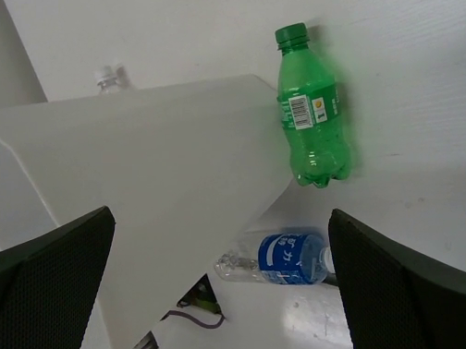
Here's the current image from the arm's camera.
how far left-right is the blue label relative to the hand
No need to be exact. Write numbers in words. six centimetres to the right
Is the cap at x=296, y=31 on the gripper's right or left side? right
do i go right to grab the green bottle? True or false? true
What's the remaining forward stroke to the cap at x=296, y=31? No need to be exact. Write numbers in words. twenty-four centimetres
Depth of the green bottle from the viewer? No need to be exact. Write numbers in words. thirty-four centimetres
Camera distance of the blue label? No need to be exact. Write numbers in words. forty-five centimetres
